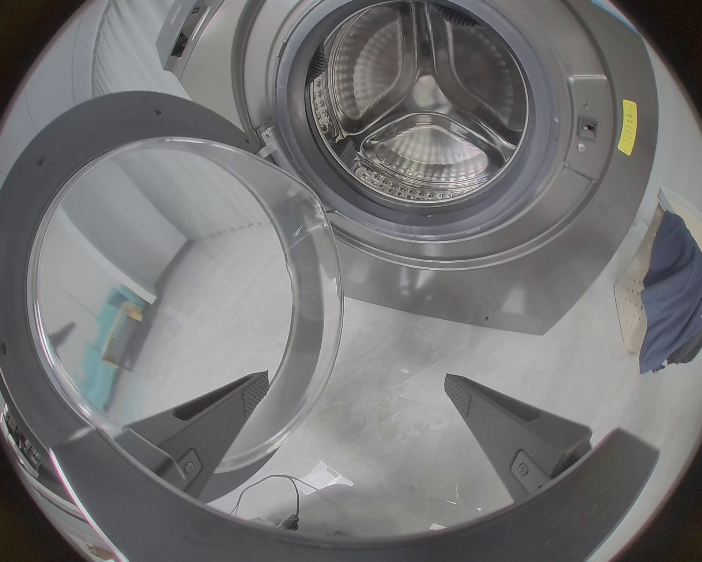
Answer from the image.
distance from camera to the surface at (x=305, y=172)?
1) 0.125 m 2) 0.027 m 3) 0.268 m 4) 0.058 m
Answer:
3
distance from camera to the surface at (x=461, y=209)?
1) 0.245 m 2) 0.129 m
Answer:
1
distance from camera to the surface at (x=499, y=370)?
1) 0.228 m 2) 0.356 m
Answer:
2
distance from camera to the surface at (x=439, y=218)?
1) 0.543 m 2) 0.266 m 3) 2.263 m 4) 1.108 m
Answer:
2
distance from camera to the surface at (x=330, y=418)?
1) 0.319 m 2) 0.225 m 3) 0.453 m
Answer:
3
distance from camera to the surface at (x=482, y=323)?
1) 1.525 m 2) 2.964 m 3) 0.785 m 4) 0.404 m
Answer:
4
